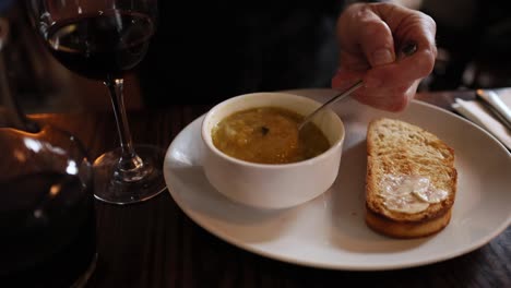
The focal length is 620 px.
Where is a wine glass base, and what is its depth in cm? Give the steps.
Pixel: (133, 188)
Edge pixels: (94, 187), (162, 168)
Span in the image = sqrt((162 - 94)**2 + (187 - 168)**2) = 71 px
Actual span ~ 6.0 cm
Depth = focal length * actual span / span in the image = 620 * 6.0 / 71 = 52.4 cm
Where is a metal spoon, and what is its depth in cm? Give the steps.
Pixel: (354, 86)
Edge pixels: (298, 126), (416, 44)
Span in the image = sqrt((416 - 298)**2 + (126 - 44)**2) = 144 px
Actual span ~ 12.7 cm
Depth = focal length * actual span / span in the image = 620 * 12.7 / 144 = 54.7 cm
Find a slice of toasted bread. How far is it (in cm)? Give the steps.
Pixel: (407, 180)
Edge pixels: (397, 120), (417, 237)
Span in the image = sqrt((417 - 397)**2 + (237 - 120)**2) = 119 px
Actual span ~ 9.5 cm
Depth = focal length * actual span / span in the image = 620 * 9.5 / 119 = 49.5 cm
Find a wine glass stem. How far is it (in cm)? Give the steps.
Pixel: (128, 151)
Edge pixels: (113, 78), (133, 180)
Span in the image = sqrt((133 - 113)**2 + (180 - 78)**2) = 104 px
Actual span ~ 9.2 cm
Depth = focal length * actual span / span in the image = 620 * 9.2 / 104 = 54.8 cm
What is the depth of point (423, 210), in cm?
45.6
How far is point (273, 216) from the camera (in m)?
0.47
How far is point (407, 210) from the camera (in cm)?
45.7
